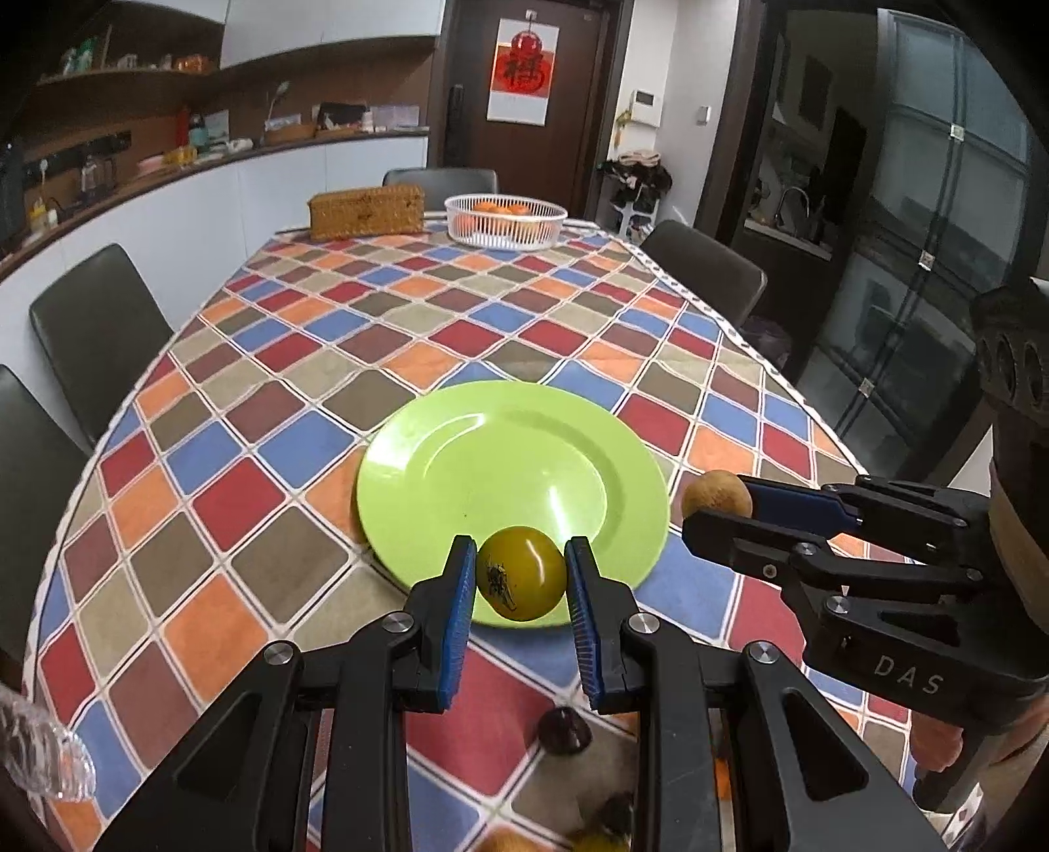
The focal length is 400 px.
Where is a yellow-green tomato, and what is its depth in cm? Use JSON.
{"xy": [522, 574], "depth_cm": 10.8}
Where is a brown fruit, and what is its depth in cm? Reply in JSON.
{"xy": [715, 493], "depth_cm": 13.7}
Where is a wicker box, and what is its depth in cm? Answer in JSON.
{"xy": [366, 210], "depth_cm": 70.5}
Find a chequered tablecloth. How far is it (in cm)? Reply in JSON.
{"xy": [294, 367], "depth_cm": 37.8}
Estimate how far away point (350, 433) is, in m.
0.318
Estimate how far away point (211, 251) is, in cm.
111.3
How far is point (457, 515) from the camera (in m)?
0.269
